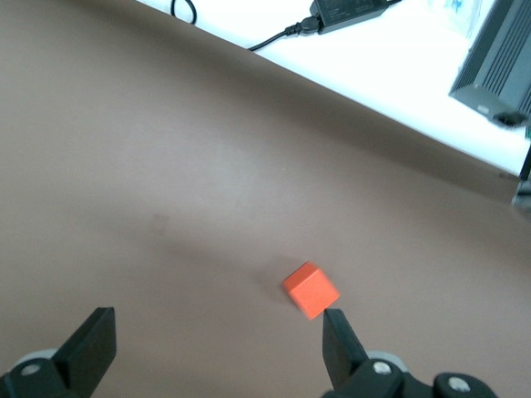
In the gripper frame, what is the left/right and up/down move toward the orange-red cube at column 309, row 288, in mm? Go 99mm right and 104mm down.
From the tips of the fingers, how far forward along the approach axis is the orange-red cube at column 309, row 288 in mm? About 298mm, forward only.
